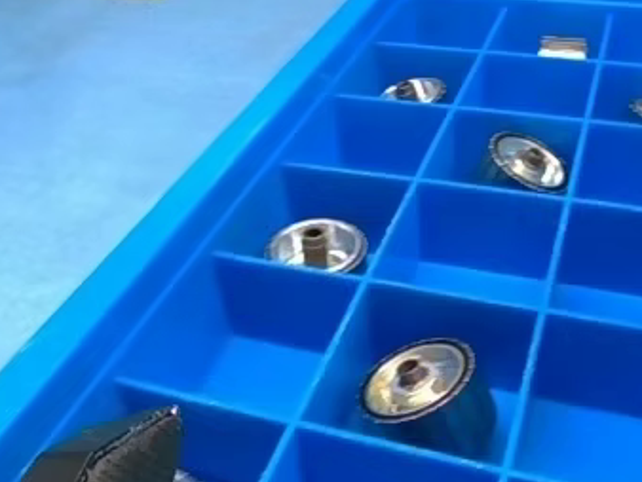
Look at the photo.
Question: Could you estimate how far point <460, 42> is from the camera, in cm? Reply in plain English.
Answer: Measured from the camera, point <460, 42> is 36 centimeters away.

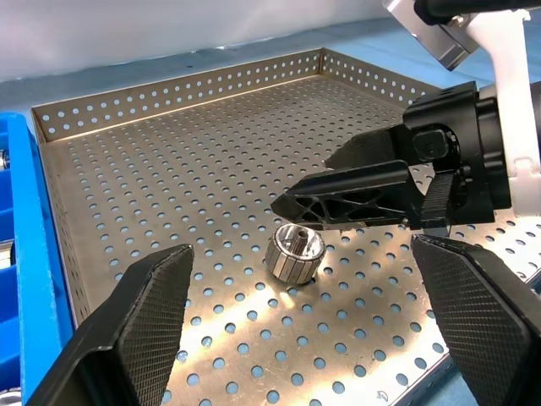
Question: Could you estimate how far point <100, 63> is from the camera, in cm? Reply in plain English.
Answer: Measured from the camera, point <100, 63> is 52 centimeters away.

